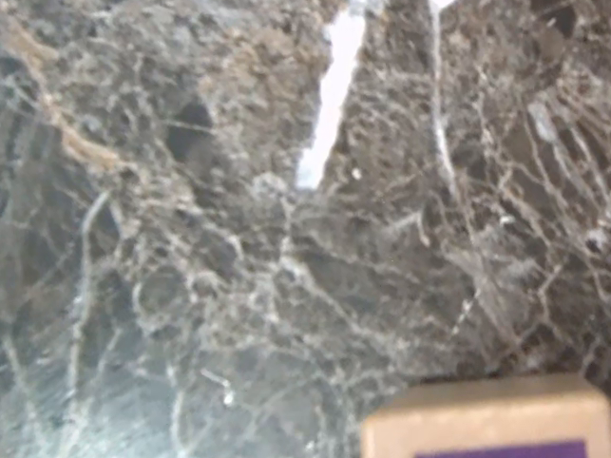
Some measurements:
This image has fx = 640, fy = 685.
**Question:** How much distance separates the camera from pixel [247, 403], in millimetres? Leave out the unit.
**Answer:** 113

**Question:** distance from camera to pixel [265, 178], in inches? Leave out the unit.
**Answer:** 4.6

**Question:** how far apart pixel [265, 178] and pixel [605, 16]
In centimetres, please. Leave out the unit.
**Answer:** 6.6

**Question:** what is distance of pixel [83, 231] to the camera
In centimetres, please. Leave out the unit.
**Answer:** 12.5

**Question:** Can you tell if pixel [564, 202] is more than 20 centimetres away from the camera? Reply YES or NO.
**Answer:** NO

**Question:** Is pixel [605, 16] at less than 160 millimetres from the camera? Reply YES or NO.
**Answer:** YES

